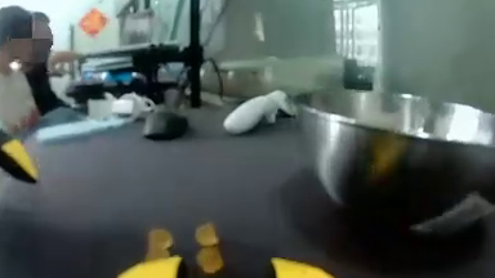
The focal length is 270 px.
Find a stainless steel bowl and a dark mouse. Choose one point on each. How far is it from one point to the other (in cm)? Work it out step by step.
Stainless steel bowl: pixel (423, 165), depth ≈ 9.9 cm
Dark mouse: pixel (165, 124), depth ≈ 41.6 cm
Offset in the image plane ≈ 18.6 cm
Depth offset = 41.6 − 9.9 = 31.7 cm
Total distance = √(offset in the image plane² + depth offset²) = √(18.6² + 31.7²) = 36.8 cm
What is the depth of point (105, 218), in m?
0.196
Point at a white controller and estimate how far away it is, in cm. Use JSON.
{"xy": [259, 108], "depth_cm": 47.0}
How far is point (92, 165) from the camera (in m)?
0.304
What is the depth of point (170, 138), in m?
0.413
